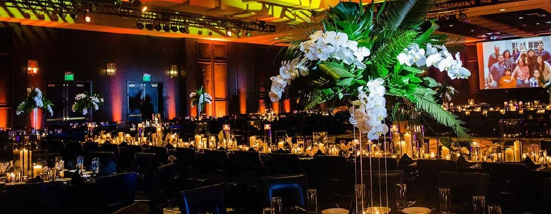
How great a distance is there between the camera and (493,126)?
13332mm

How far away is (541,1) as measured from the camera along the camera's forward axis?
452 inches

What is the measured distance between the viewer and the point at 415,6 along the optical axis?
2.19m

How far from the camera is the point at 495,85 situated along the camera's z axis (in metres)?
19.2

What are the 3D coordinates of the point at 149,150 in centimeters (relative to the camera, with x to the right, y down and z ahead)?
(-166, 57, 690)

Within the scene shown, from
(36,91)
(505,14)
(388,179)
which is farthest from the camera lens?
(505,14)

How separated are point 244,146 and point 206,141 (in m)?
0.66

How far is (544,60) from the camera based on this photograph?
1810cm

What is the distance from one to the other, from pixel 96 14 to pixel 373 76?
1224cm

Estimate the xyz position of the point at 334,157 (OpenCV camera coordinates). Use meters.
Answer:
(0.56, 0.49, 4.96)

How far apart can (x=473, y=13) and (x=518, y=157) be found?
350 inches

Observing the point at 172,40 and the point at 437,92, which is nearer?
the point at 437,92

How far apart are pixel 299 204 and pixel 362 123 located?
1.79 meters

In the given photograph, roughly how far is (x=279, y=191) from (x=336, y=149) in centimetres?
280

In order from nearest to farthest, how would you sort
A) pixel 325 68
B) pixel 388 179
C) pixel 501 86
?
pixel 325 68 < pixel 388 179 < pixel 501 86

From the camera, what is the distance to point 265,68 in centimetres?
1887

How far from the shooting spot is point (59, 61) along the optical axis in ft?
44.5

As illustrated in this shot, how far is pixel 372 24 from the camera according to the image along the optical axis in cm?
227

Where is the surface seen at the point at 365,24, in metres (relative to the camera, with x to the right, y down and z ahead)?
(0.39, -0.36, 2.25)

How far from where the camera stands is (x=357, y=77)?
85.9 inches

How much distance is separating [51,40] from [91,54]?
109 centimetres

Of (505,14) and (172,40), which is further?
(172,40)
